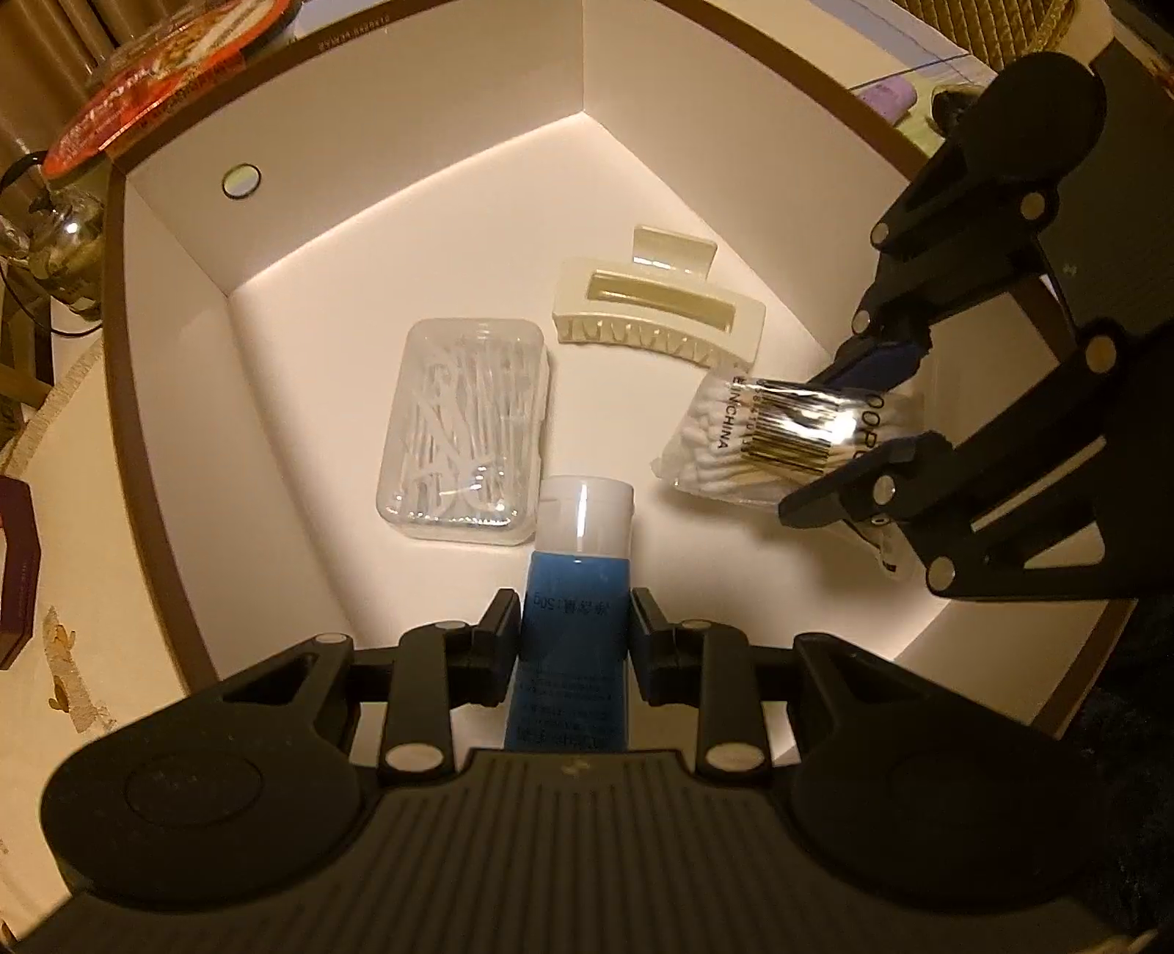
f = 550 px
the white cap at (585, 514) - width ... 2.5cm
